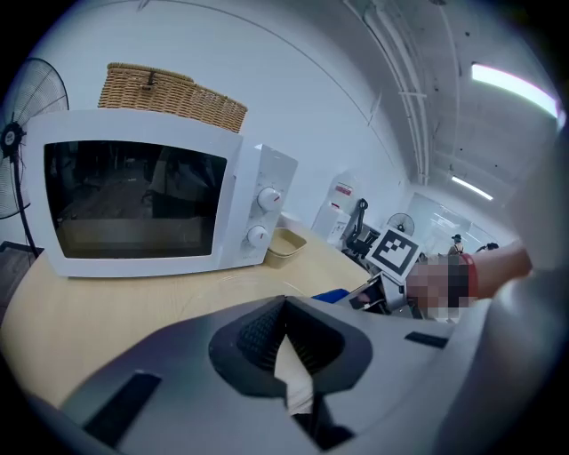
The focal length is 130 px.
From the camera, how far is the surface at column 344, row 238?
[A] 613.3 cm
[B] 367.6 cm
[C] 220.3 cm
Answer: [C]
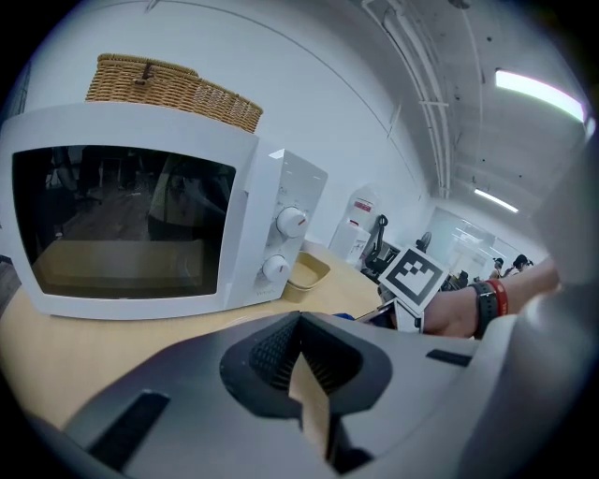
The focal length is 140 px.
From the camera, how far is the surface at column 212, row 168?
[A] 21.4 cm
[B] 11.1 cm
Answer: [B]
